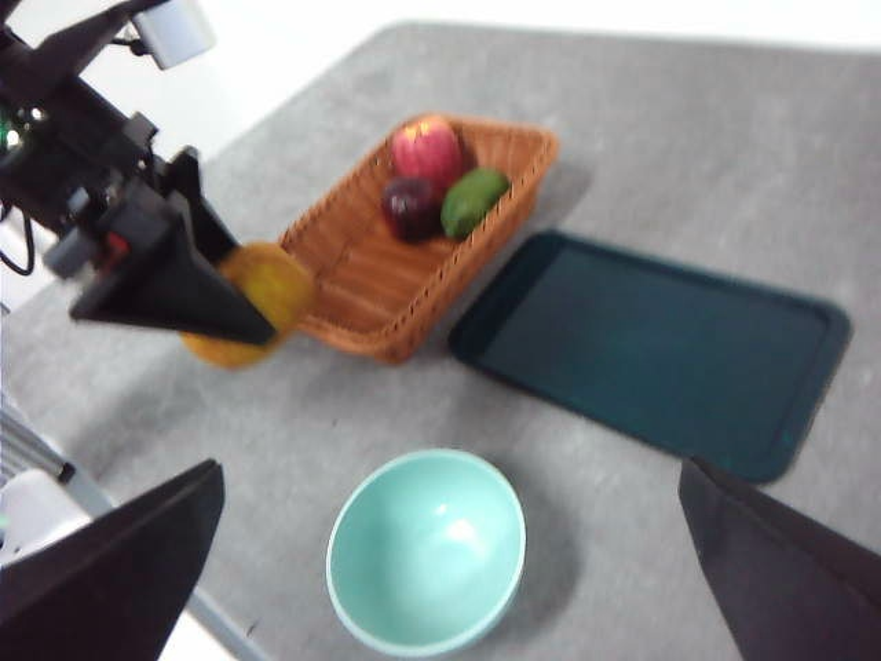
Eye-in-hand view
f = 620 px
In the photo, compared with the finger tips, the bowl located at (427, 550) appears lower.
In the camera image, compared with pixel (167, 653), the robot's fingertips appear higher.
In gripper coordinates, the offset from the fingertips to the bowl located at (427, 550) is 1in left, 8in down and 9in forward.
